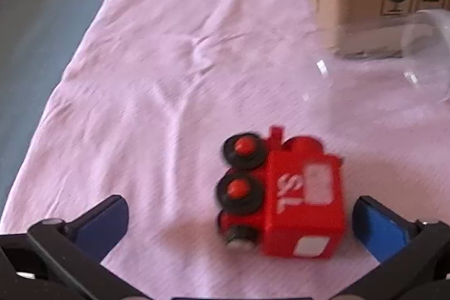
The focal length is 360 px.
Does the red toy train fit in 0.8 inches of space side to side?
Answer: No.
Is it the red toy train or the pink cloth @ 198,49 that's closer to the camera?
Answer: The red toy train.
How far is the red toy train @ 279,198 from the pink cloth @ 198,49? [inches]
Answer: 5.6 inches.
